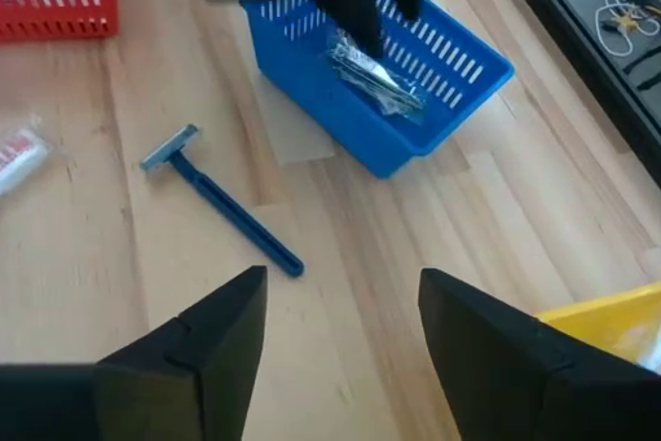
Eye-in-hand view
How far ahead of your fingertips is the blue razor at 220,198, counting only the way the gripper faces?
0.140 meters

How far ahead of your fingertips is the red-bristled toothbrush at 18,167, counting only the way the gripper faces?
0.129 meters

Which side would I find the blue razor at 220,198 on relative to my fingers, left or right?
left

Relative to the TCP, is the red-bristled toothbrush at 18,167 off to the right?
no

